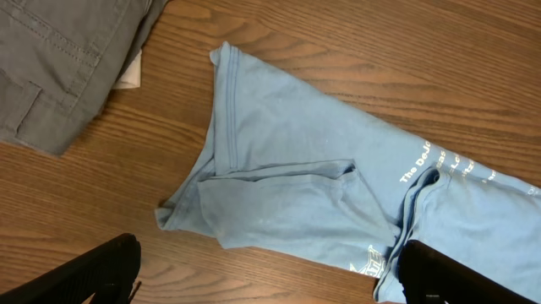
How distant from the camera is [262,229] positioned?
1.013 ft

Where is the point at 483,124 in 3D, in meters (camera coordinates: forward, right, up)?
(0.324, 0.252, 0.034)

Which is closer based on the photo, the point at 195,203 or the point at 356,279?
the point at 195,203

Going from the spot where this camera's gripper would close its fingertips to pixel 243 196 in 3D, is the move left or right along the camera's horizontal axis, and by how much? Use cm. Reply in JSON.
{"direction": "left", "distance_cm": 3.0}

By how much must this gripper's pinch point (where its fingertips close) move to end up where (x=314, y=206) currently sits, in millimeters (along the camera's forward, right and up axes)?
(212, 48, -26)

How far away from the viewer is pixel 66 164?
293mm

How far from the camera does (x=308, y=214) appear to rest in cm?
31.0

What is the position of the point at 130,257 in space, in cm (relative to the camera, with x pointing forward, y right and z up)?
(9.0, -4.6, -3.4)

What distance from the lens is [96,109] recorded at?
242 mm

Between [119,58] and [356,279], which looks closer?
[119,58]

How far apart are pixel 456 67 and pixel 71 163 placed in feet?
1.46

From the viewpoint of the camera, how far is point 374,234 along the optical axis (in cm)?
31.3

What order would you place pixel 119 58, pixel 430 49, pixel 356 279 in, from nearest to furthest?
pixel 119 58, pixel 430 49, pixel 356 279

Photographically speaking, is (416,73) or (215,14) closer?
(215,14)

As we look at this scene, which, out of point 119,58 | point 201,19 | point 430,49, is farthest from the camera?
point 430,49

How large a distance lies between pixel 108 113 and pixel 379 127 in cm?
29.1

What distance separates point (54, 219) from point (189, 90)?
20.6cm

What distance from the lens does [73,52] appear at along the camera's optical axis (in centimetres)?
22.1

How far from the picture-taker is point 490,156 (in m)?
0.33

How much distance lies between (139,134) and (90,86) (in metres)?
0.07

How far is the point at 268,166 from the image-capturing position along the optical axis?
303mm

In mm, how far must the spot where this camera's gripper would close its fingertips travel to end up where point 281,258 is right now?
246

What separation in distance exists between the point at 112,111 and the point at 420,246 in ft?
1.01

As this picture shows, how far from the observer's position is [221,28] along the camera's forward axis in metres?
0.29

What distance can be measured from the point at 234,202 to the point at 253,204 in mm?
21

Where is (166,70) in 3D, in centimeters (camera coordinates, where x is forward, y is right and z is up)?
(29.0, -11.1, 8.8)

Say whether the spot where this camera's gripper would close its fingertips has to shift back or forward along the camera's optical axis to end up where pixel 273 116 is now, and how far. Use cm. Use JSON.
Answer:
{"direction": "forward", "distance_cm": 20.0}
